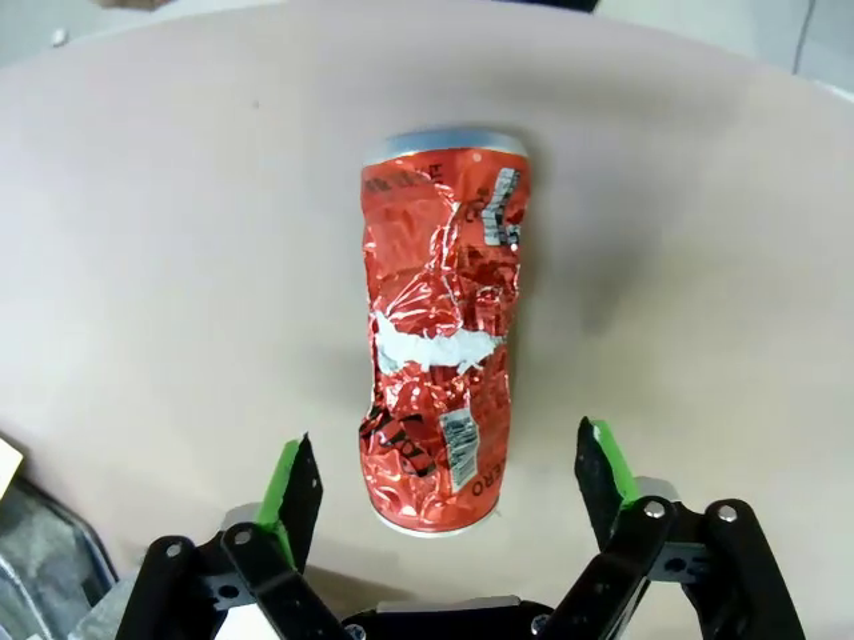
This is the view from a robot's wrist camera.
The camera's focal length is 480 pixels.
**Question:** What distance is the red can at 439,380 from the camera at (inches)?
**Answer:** It's about 5.7 inches away.

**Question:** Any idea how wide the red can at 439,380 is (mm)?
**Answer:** Approximately 43 millimetres.

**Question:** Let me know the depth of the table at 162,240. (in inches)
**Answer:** 7.8 inches.

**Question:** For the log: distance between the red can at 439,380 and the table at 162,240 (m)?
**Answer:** About 0.148 metres.

